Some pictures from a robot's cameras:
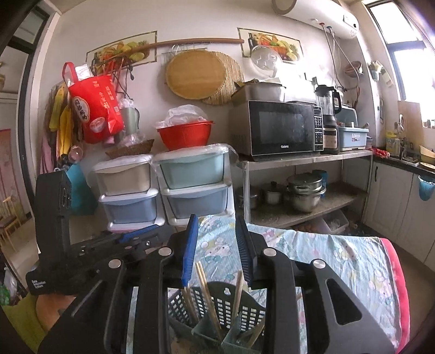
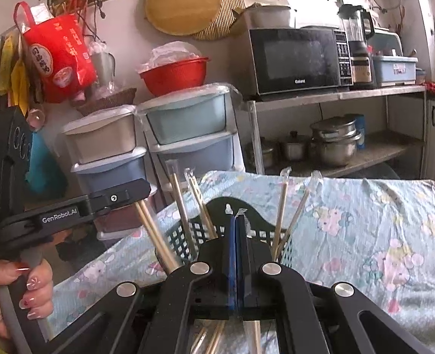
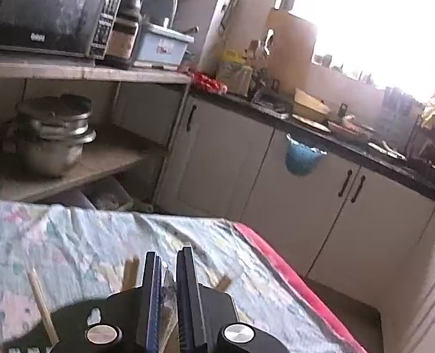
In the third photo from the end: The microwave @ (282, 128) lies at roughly 0.739 meters from the camera.
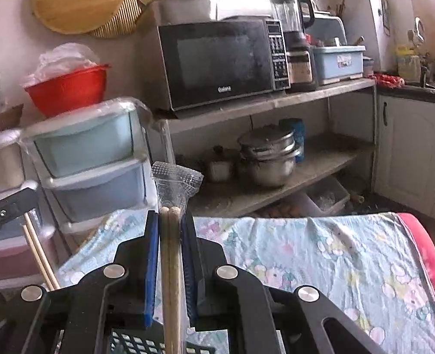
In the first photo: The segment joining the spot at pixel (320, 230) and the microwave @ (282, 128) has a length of 0.714 meters.
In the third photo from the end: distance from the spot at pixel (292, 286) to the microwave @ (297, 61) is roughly 0.910 meters
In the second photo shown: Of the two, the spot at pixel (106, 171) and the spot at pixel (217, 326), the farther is the spot at pixel (106, 171).
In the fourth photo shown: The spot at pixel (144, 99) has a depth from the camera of 0.977 meters.
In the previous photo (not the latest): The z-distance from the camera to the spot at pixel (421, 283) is 1.272 meters.
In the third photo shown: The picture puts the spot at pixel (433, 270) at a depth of 1.206 meters.
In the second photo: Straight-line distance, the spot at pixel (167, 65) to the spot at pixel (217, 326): 0.786 meters.
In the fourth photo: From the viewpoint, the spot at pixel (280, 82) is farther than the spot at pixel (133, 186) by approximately 0.119 meters.
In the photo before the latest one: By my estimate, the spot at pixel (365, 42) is 1.935 meters from the camera.
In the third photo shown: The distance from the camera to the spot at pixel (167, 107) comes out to 1.667 meters.
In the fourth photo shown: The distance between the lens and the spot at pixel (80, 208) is 0.730 meters.
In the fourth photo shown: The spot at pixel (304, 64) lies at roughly 0.928 meters from the camera.
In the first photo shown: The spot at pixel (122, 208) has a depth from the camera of 0.741 meters.
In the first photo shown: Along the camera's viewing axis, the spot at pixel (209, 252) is 0.503 meters out.
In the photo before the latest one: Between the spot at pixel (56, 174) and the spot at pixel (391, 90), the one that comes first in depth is the spot at pixel (56, 174).
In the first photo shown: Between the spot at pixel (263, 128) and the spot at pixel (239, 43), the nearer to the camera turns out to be the spot at pixel (263, 128).
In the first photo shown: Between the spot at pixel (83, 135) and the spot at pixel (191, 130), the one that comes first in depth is the spot at pixel (191, 130).
